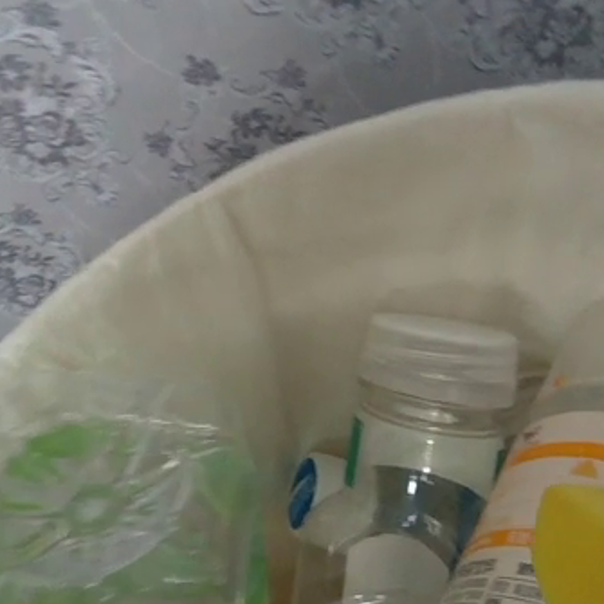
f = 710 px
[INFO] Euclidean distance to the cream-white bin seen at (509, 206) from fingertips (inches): 4
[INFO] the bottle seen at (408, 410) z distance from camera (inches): 7
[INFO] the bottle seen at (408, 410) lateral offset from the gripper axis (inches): right 2
